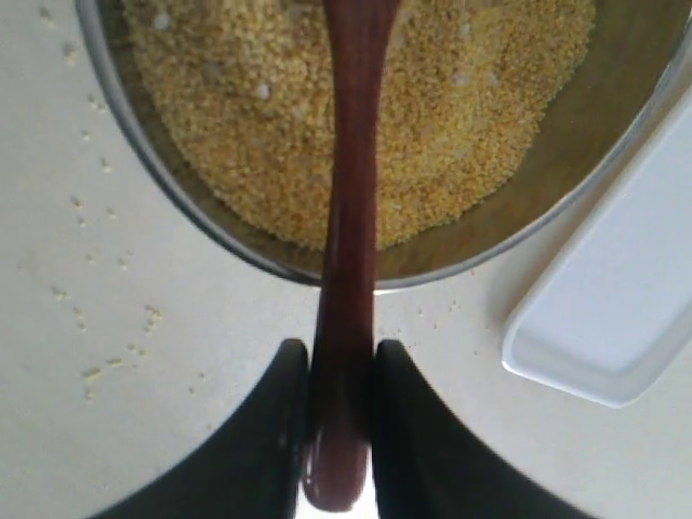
For this image, determine the depth of the spot at pixel x=508, y=332. [cm] No need to be exact. Answer in a sentence.
Seen from the camera, the spot at pixel x=508, y=332 lies at a depth of 27 cm.
For this image, determine the depth of the millet @ x=454, y=108. [cm] No need to be exact. Answer in a sentence.
Seen from the camera, the millet @ x=454, y=108 lies at a depth of 13 cm.
For this image, determine the depth of the steel bowl @ x=519, y=231. [cm] No need to be exact. Answer in a sentence.
Seen from the camera, the steel bowl @ x=519, y=231 lies at a depth of 14 cm.
